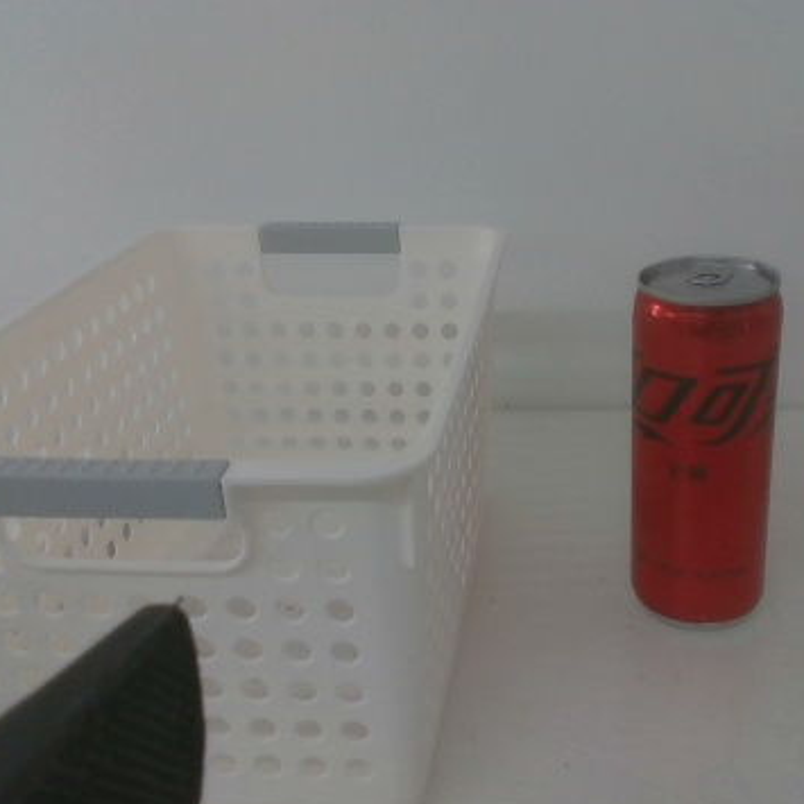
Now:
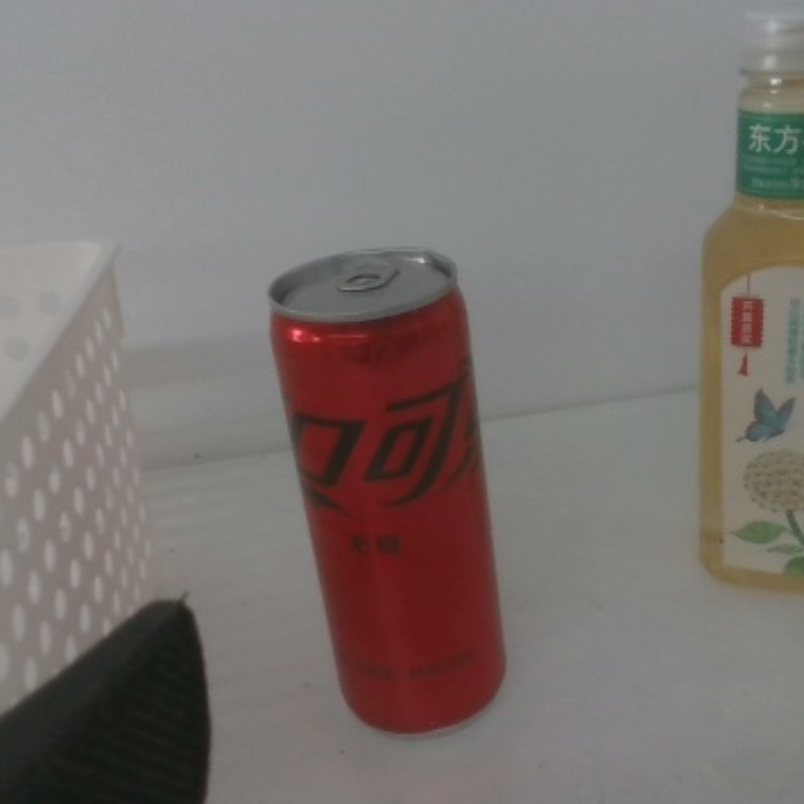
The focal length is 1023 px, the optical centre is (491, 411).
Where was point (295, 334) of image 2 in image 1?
[654, 309]
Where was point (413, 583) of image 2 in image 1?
[710, 505]
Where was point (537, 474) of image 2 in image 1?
[793, 457]
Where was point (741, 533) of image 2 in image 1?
out of view
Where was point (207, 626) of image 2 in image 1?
[522, 528]
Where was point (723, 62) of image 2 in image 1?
out of view
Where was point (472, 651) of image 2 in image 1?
[742, 568]
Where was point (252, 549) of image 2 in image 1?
[554, 479]
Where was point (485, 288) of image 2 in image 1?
hidden
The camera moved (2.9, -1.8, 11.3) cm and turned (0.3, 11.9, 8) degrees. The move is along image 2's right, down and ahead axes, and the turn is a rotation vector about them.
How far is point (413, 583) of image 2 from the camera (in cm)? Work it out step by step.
Same point in image 1: (710, 505)
Lens distortion: small
With the camera's turn undone = (710, 505) rotated by (-0.3, -11.9, -8) degrees = (506, 492)
Parallax in x = 506 − 413 = 93 px
Pixels from centre = 506 − 491 = 15 px
Depth = (focal length × move right − pixels from centre × move ahead) / parallax = (1023 × 2.9 − 15 × 11.3) / 93 = (2966.7 − 169.5) / 93 = 2797.2 / 93 = 30.1 cm
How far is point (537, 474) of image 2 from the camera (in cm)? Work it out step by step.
Same point in image 1: (793, 457)
Lens distortion: small
With the camera's turn undone = (793, 457) rotated by (-0.3, -11.9, -8) degrees = (577, 434)
Parallax in x = 577 − 537 = 40 px
Pixels from centre = 577 − 491 = 86 px
Depth = (focal length × move right − pixels from centre × move ahead) / parallax = (1023 × 2.9 − 86 × 11.3) / 40 = (2966.7 − 971.8) / 40 = 1994.9 / 40 = 49.9 cm
